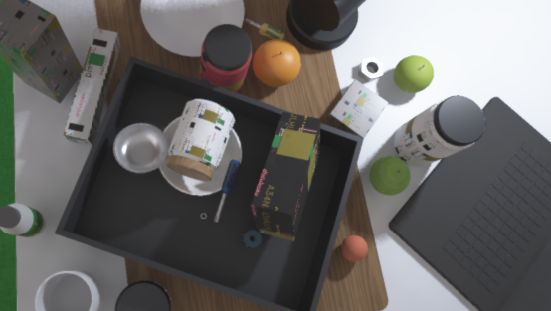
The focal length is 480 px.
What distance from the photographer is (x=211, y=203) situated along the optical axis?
790mm

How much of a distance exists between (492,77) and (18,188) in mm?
880

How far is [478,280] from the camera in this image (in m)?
0.839

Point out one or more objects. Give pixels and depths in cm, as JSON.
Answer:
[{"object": "box", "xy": [92, 87], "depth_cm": 75.4}, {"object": "bowl", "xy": [140, 148], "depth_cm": 74.6}, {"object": "nut", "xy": [374, 65], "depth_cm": 90.0}, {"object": "ball", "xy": [354, 248], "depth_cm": 77.8}]

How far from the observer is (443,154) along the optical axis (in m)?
0.786

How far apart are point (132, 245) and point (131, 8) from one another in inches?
16.78

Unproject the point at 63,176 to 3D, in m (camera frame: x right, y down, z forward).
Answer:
(-0.351, 0.035, 0.759)

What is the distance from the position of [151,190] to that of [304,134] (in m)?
0.269

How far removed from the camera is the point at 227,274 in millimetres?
769

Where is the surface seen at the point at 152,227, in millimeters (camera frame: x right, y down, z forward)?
(-202, 117, 763)

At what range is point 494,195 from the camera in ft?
2.887

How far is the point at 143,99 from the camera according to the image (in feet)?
2.653

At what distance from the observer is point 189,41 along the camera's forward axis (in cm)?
84.6

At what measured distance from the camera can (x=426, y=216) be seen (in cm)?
84.8
